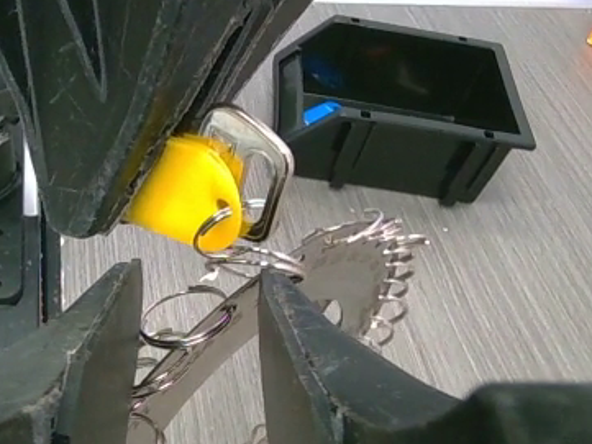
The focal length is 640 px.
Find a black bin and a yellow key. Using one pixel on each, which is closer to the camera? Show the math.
Black bin: at (394, 86), depth ~ 55.0 cm
Yellow key: at (194, 182), depth ~ 11.8 cm
Depths: 11.8 < 55.0
Closer: yellow key
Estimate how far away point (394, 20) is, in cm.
65.6
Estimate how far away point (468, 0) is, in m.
0.703
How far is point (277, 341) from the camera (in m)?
0.103
